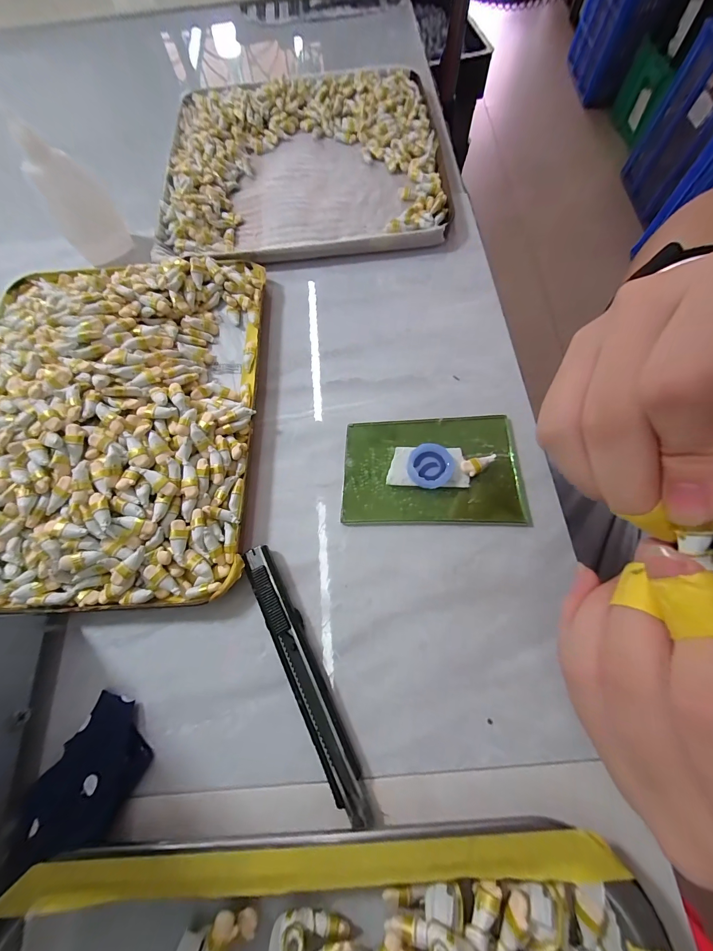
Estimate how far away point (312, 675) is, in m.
0.164
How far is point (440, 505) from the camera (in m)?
0.194
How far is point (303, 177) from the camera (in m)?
0.284
